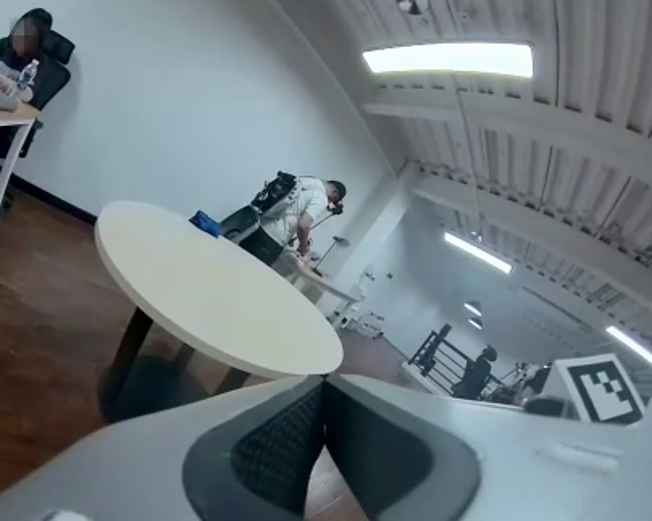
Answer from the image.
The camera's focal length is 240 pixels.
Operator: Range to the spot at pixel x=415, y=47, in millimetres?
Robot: About 1103 mm from the camera.
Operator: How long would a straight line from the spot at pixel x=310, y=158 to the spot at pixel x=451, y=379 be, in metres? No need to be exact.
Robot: Best guess: 4.66 m.
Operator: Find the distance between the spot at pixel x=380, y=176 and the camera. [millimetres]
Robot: Roughly 3029 mm from the viewpoint.
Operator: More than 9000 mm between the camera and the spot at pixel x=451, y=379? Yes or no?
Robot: no
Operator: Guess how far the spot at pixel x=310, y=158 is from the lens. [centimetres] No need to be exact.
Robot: Close to 239 cm.
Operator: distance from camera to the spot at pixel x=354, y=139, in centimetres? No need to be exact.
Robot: Maybe 257 cm.
